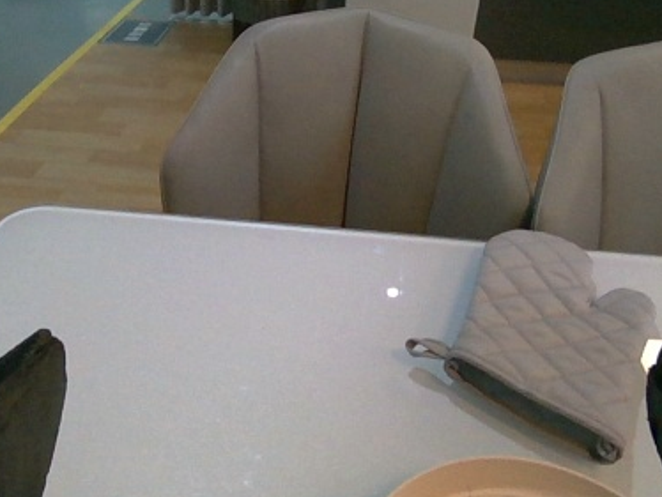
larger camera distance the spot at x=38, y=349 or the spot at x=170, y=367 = spot at x=170, y=367
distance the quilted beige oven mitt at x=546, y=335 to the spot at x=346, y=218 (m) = 0.43
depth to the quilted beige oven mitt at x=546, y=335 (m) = 0.60
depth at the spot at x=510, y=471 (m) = 0.48
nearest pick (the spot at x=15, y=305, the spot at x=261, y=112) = spot at x=15, y=305
